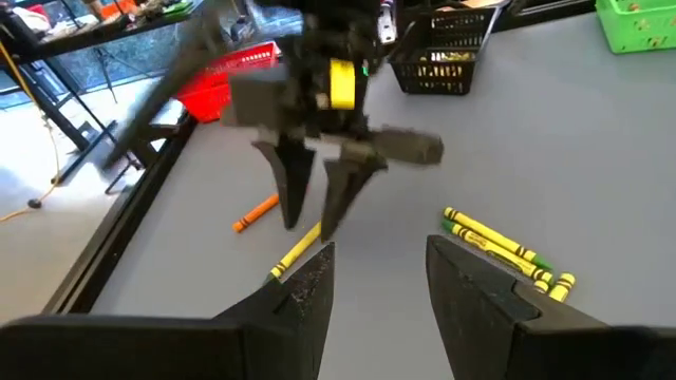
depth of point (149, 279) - 32.5 cm
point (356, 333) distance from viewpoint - 24.3 cm
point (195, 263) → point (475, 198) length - 26.8 cm
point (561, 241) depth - 25.7 cm
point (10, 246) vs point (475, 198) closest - point (475, 198)
